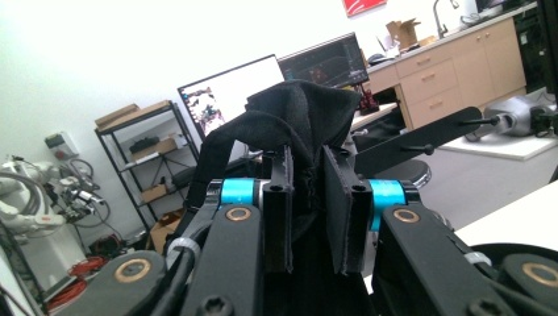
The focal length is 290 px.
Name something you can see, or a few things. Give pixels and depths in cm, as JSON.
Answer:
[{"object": "black cloth", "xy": [296, 115], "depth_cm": 9.8}]

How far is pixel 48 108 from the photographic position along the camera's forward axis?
2.656m

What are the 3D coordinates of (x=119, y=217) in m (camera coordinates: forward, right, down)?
(2.835, -1.598, 0.597)

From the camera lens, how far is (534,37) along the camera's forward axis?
2833 mm

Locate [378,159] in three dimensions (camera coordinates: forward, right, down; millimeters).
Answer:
(261, 91, 2)

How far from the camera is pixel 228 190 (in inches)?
3.22

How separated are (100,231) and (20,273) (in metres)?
0.895

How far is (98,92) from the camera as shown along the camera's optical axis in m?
2.714

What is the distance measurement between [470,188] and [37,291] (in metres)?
2.966

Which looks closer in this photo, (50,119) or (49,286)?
(49,286)

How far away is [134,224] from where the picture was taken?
2.862 m

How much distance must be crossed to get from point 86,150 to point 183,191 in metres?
0.999

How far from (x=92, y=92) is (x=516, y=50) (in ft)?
13.630

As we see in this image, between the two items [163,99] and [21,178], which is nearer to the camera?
[21,178]

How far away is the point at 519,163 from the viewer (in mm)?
1811

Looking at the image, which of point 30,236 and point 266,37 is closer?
point 30,236

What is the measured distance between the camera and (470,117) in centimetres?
27.8

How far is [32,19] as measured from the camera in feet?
8.340
